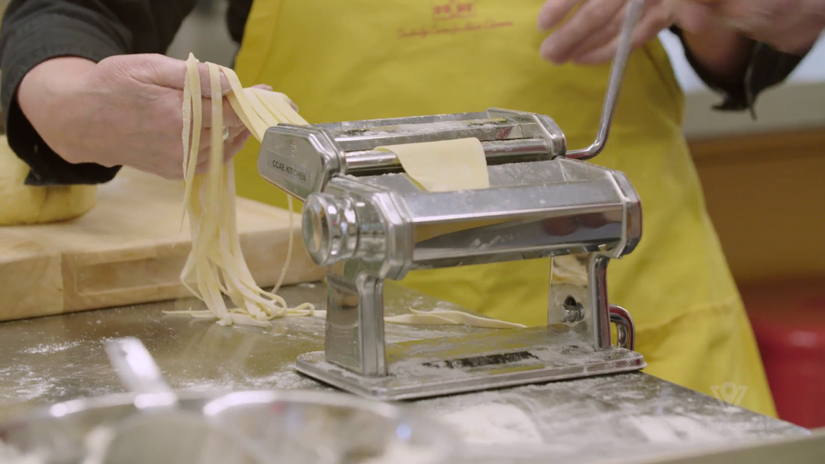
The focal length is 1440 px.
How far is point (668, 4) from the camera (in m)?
1.041
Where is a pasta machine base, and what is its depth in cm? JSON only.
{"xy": [477, 362], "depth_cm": 84.6}
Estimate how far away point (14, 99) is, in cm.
107.5
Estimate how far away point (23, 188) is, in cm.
111.6
